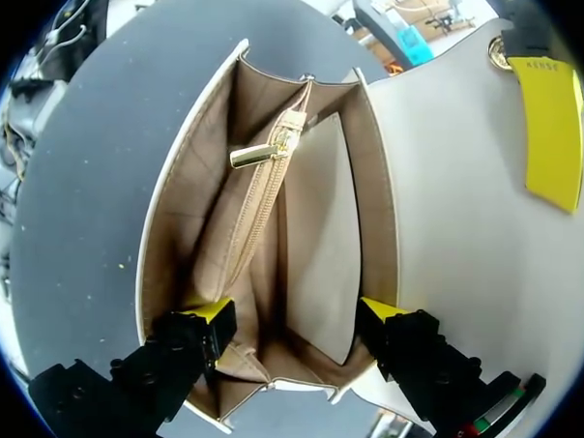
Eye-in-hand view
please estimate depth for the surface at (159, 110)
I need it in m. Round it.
Roughly 0.14 metres.
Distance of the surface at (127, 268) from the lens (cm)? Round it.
Roughly 12 centimetres.
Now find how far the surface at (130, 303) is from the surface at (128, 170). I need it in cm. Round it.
Roughly 11 centimetres.
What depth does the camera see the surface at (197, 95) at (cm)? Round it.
Roughly 16 centimetres.
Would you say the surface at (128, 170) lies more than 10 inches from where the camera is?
No.
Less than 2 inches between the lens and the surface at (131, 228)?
No.
